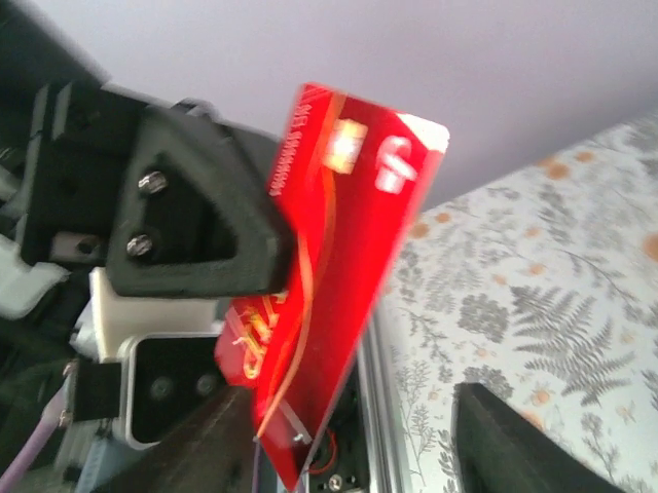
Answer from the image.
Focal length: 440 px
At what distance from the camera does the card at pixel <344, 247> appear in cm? 8.8 centimeters.
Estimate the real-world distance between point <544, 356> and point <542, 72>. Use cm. 36.5 centimeters.
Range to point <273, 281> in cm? 10.3 centimeters.
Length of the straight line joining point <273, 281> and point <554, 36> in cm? 58.1 centimeters.
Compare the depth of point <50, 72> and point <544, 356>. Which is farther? Point <544, 356>.
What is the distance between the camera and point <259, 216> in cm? 10.5 centimeters.
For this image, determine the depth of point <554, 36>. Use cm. 52.9 centimeters.
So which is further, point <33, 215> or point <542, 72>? Point <542, 72>.
